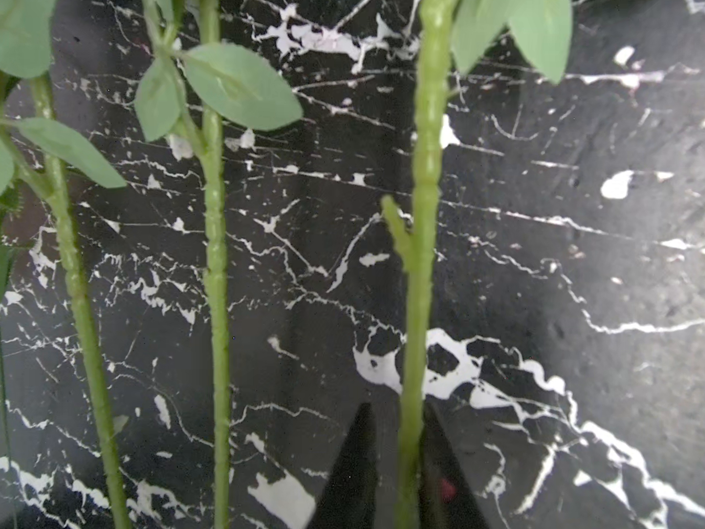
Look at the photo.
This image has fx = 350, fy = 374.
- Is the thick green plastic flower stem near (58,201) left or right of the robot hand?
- left
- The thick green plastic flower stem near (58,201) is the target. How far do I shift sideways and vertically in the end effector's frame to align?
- 0.115 m to the left and 0.041 m up
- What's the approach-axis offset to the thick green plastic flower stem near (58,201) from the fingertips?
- 0.047 m
